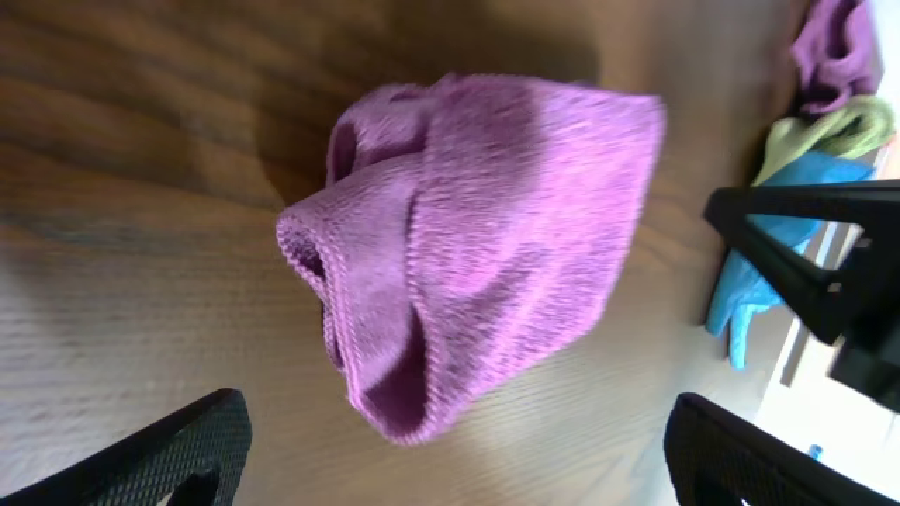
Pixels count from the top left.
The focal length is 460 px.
distance gripper fingertips→the purple cloth seen at (457, 241)? Answer in inches. Reply in plain English. From the end effector fingertips to the purple cloth seen at (457, 241) it is 2.1 inches.
